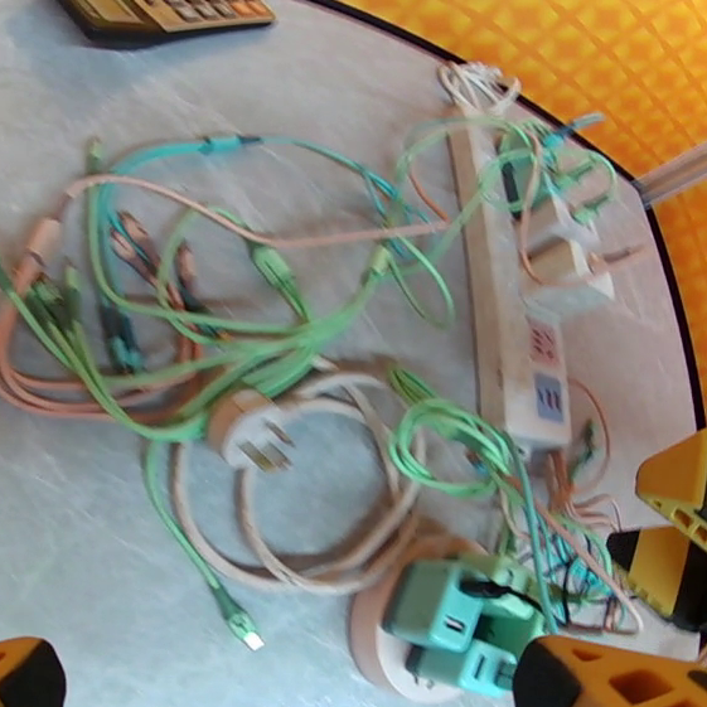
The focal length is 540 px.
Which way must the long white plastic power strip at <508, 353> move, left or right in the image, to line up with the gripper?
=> Left.
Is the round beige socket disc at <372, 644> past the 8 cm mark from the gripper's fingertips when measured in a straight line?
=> Yes.
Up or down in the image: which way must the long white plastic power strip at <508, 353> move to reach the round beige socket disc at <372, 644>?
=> Down.
